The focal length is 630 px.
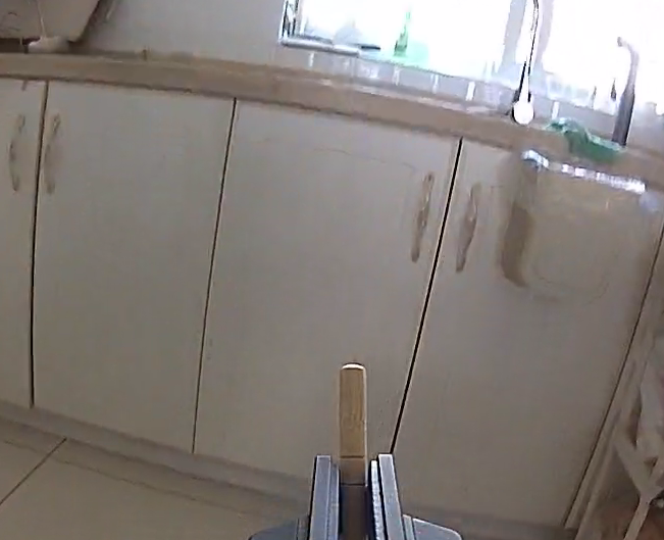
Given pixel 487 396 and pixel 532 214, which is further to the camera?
pixel 487 396

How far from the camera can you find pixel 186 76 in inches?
39.63

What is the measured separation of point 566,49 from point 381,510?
1.615 meters

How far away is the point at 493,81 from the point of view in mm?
1480

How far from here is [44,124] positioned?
3.449ft

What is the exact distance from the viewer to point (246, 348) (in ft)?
3.613

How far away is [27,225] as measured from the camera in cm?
110.2

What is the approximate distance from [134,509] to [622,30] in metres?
1.609

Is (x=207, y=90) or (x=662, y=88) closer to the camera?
(x=207, y=90)

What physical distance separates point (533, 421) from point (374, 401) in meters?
0.289

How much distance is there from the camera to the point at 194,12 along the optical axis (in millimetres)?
1497

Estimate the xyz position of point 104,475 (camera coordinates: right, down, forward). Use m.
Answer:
(-0.461, 0.406, 1.156)

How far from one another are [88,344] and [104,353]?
3.9cm

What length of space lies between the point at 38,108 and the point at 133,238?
1.018ft

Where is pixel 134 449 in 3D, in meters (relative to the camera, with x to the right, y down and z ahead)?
(-0.404, 0.360, 1.194)

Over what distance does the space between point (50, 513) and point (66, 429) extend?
0.760ft

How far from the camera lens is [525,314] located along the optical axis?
101.0 cm

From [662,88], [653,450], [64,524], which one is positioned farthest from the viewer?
[662,88]

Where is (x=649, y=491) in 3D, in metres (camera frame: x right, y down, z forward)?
(0.463, 0.316, 0.789)

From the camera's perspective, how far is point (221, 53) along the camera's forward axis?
4.978 ft

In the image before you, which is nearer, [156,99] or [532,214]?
[532,214]

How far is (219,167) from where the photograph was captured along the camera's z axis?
3.386ft

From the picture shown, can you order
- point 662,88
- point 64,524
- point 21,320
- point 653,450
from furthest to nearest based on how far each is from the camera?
point 662,88
point 21,320
point 64,524
point 653,450
